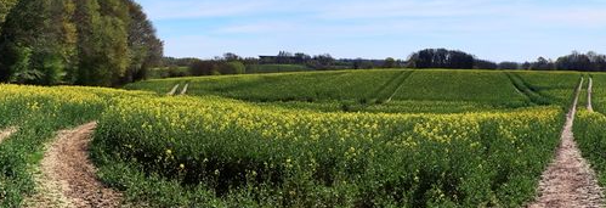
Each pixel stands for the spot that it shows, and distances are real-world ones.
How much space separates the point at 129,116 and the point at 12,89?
60.8 feet

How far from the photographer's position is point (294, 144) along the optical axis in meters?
15.8

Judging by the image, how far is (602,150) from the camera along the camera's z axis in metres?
19.7

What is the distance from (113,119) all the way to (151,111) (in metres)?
2.18

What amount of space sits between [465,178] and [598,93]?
52657 millimetres

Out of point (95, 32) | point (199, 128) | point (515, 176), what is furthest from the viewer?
point (95, 32)

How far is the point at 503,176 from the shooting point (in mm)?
15083

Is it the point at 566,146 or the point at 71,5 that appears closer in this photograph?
the point at 566,146

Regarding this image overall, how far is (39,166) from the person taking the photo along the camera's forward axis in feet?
56.6

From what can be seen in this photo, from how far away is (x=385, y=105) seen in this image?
49.2m

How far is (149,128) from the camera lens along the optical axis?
18.2 m

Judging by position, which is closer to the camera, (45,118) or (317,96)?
(45,118)

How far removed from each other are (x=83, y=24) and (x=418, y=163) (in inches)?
2377

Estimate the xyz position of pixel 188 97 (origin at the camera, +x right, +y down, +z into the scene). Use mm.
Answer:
(-7973, -472, 45056)

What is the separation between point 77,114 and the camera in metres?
30.6

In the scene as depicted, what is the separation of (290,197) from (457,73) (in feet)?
210

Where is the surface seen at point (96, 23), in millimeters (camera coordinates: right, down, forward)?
(-22017, -8689, 68875)

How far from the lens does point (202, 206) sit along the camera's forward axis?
12502 mm

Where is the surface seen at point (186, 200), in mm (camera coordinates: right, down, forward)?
(-2325, 1926, 12995)

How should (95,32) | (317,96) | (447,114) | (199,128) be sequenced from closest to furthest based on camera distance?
(199,128) < (447,114) < (317,96) < (95,32)

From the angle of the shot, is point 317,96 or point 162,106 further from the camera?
point 317,96

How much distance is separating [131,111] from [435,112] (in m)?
23.6

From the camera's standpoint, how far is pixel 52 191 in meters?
14.2
